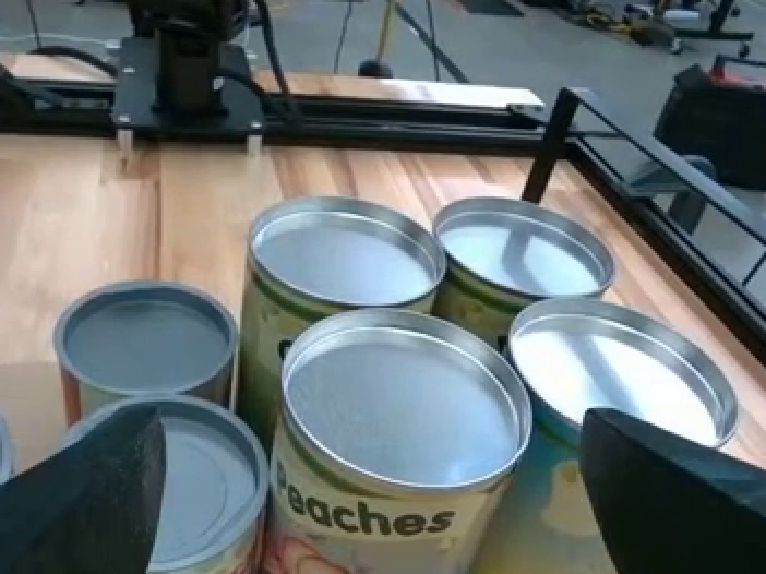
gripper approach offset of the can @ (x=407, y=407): 7 centimetres
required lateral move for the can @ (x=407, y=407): Right
